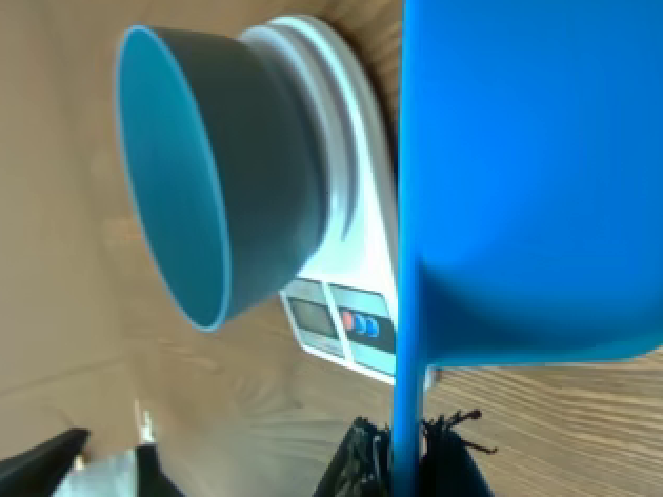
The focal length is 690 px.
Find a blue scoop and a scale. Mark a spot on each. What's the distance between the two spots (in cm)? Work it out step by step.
Blue scoop: at (579, 106), depth ≈ 9.4 cm
Scale: at (339, 297), depth ≈ 41.7 cm
Difference across the image ≈ 9.8 cm
Depth difference = 41.7 - 9.4 = 32.3 cm
Straight-line distance = √(difference across the image² + depth difference²) = √(9.8² + 32.3²) = 33.8 cm
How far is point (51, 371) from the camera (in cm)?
103.8
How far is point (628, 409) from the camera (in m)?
0.279
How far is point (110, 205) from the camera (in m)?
0.971
